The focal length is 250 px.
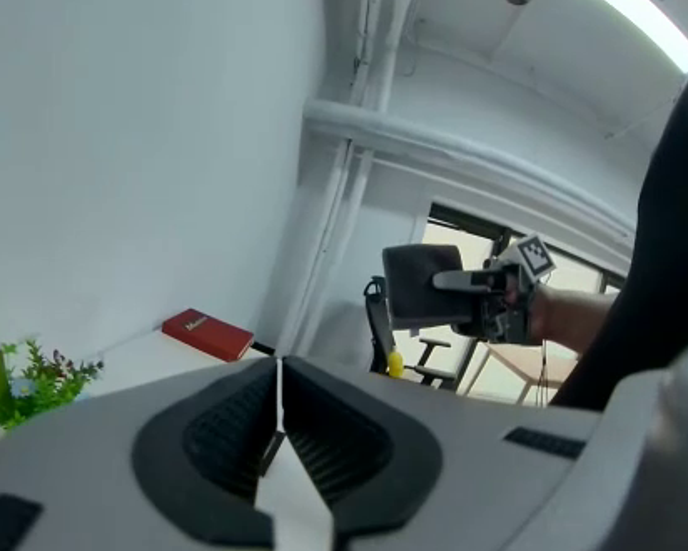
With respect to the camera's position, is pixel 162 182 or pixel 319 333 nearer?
pixel 162 182

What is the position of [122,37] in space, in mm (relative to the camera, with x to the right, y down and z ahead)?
(-349, -400, 197)

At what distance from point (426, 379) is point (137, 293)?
1505 millimetres

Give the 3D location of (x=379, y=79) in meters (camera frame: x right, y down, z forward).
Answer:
(0.324, -1.352, 1.487)

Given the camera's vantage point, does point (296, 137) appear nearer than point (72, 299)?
No

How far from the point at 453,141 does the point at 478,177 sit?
445 millimetres

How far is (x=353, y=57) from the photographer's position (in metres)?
1.71

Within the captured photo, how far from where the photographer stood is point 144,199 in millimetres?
431

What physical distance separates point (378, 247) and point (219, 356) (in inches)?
65.72

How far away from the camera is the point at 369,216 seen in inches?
82.16

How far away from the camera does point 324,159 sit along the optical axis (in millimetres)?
1966

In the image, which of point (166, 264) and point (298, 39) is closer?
point (166, 264)

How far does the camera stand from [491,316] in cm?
36.0

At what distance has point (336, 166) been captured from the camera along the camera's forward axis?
1814 mm

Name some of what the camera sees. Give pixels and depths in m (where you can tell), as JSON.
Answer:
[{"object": "book", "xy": [209, 333], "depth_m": 0.691}, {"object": "plant", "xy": [10, 383]}]

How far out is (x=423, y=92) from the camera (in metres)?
1.81

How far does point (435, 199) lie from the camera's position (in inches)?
84.66

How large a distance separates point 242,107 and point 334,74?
146.6cm
